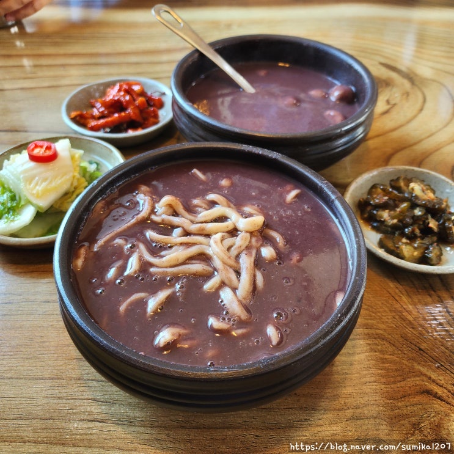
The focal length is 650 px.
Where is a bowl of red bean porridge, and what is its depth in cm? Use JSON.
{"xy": [210, 274], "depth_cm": 42.3}
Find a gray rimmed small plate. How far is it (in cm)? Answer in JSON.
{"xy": [100, 91], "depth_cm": 63.6}
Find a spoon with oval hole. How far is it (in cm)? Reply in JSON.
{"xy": [198, 43], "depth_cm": 58.5}
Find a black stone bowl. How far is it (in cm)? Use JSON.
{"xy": [208, 379], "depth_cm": 36.8}
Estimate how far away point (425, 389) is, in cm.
43.6
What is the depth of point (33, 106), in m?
0.63
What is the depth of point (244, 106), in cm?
57.2
